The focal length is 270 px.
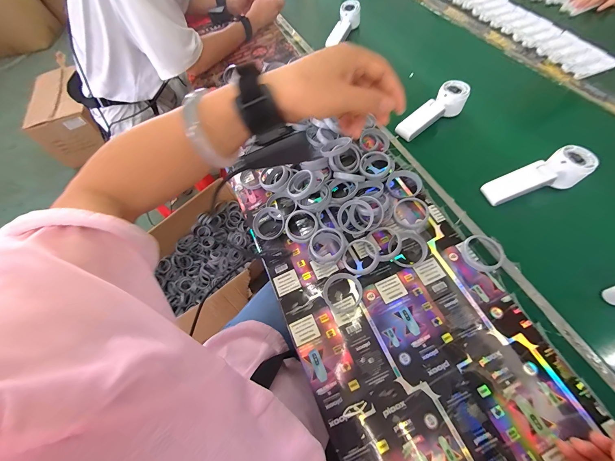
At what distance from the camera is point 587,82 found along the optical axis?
579mm

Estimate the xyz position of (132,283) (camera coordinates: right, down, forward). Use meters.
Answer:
(-0.140, 0.043, 0.212)

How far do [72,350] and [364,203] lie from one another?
0.405 metres

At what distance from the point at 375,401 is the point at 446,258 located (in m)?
0.236

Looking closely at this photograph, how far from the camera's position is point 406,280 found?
0.417 metres

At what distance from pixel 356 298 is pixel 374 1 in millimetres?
1790

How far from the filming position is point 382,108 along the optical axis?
0.258 m

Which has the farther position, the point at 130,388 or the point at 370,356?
the point at 370,356

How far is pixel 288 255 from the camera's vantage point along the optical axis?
1.522 feet

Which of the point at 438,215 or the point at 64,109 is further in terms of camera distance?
the point at 64,109

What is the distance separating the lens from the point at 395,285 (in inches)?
16.33

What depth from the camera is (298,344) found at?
393 mm

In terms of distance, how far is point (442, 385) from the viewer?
350 millimetres

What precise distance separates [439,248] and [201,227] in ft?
3.427

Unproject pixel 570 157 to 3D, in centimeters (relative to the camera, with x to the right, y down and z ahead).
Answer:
(43.8, -12.1, 44.3)

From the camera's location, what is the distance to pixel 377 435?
33.0cm

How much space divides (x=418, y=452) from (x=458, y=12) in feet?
3.444

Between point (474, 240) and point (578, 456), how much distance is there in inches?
10.83

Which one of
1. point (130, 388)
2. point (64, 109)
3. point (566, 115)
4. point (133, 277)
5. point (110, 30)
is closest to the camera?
point (130, 388)

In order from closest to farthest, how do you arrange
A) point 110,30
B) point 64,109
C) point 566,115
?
1. point 110,30
2. point 566,115
3. point 64,109

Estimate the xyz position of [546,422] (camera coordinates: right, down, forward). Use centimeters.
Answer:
(29.0, 23.3, 32.2)

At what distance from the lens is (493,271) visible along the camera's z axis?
40.5cm

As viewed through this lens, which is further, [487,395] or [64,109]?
[64,109]
